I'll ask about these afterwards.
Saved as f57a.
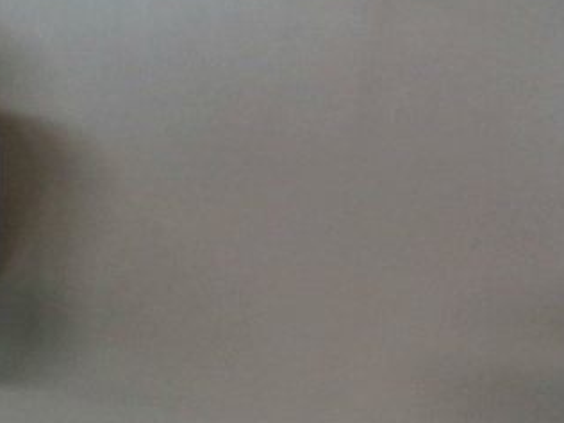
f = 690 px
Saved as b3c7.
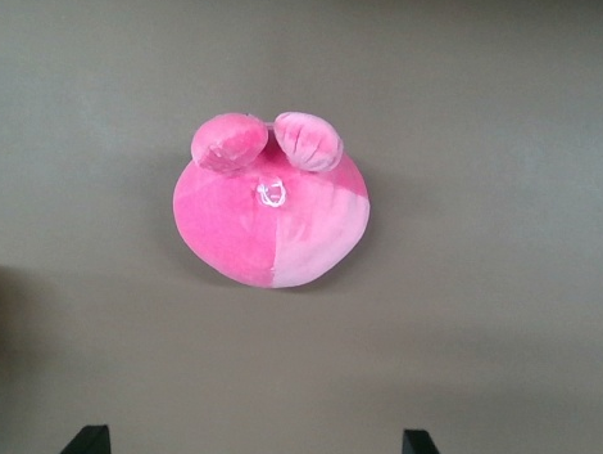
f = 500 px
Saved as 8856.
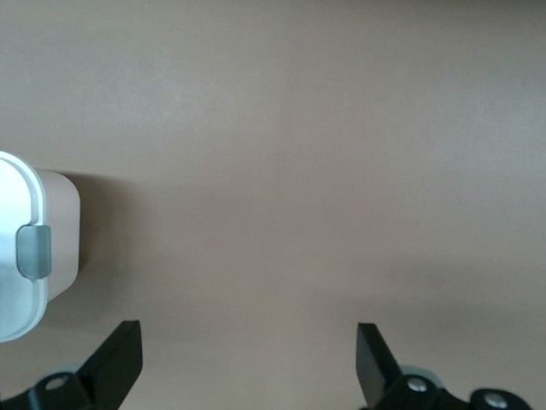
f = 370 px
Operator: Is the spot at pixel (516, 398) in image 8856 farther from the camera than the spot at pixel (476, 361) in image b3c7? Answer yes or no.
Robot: No
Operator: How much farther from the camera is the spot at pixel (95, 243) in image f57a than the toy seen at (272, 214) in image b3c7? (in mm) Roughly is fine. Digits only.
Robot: 230
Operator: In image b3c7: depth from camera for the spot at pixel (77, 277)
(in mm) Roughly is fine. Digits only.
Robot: 554
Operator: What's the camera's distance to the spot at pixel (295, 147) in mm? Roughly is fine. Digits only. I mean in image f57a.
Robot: 592
